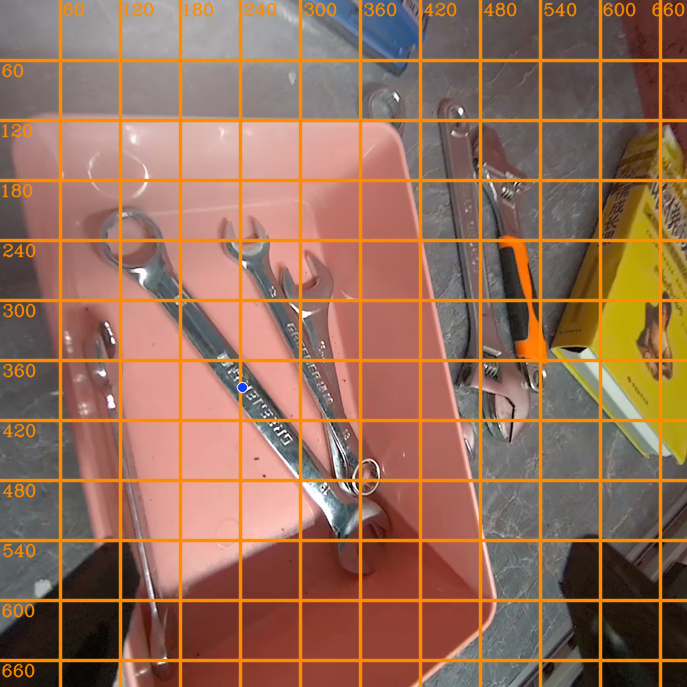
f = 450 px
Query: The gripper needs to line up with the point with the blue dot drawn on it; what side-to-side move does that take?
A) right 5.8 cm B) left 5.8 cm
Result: B) left 5.8 cm
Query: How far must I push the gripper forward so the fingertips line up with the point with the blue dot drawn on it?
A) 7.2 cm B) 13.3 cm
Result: B) 13.3 cm
